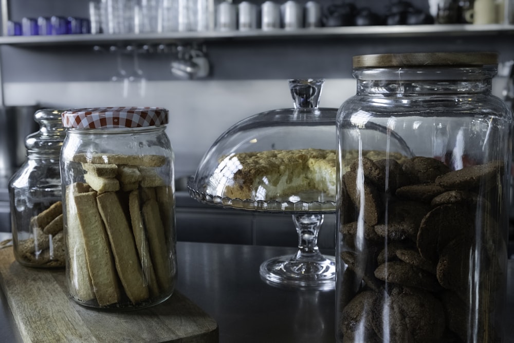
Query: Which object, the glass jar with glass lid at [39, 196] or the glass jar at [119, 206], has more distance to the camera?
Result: Looks like the glass jar with glass lid.
